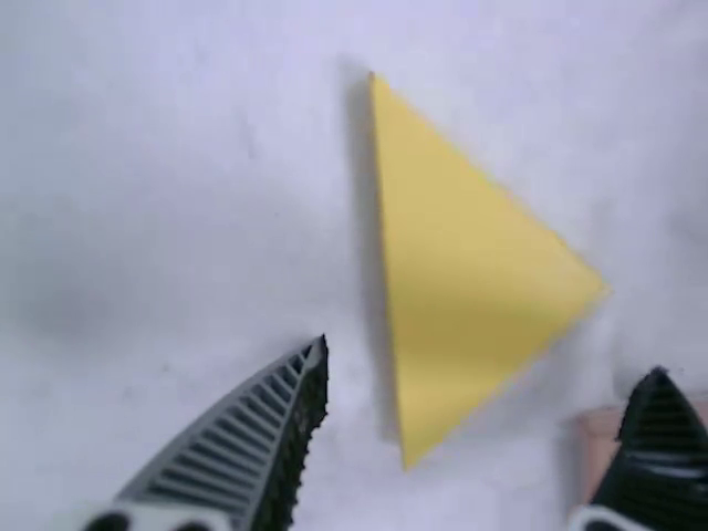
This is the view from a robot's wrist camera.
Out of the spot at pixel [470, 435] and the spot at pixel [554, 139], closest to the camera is the spot at pixel [554, 139].
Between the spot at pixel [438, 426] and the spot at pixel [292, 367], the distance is 1.7 inches.
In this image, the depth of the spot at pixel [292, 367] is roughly 4.5 inches.
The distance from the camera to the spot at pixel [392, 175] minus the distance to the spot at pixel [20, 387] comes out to -1.3 inches.
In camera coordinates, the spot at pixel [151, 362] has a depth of 5.4 inches.
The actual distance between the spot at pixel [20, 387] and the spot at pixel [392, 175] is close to 4.6 inches.
